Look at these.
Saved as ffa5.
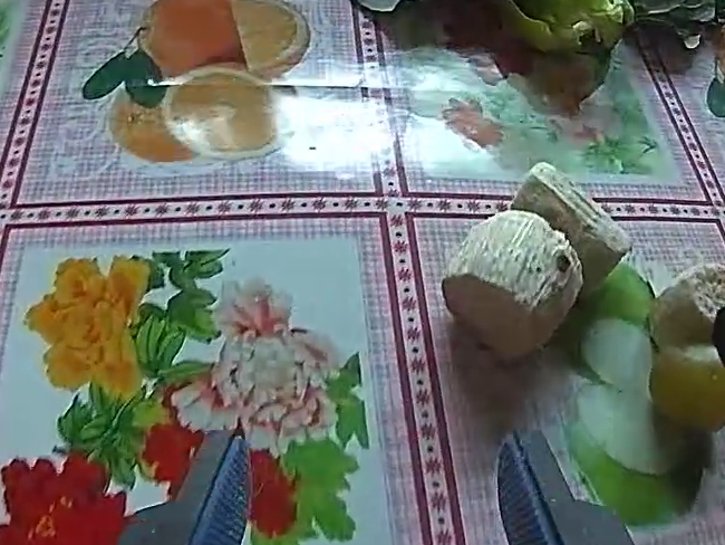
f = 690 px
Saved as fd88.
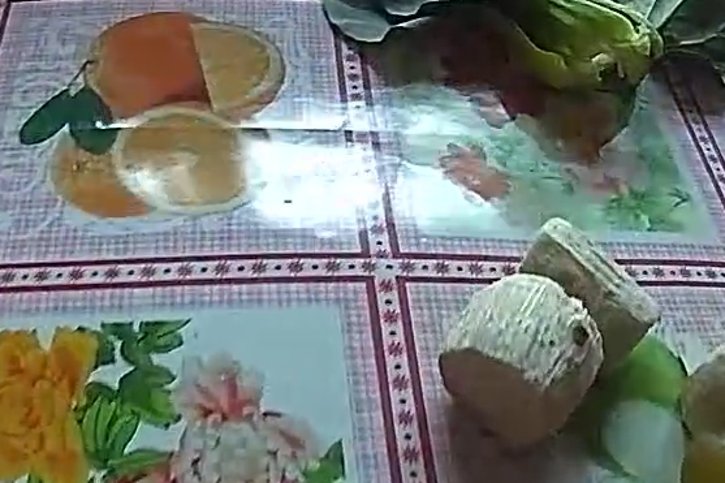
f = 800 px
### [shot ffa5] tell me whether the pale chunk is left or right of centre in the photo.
Right

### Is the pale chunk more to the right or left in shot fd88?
Right

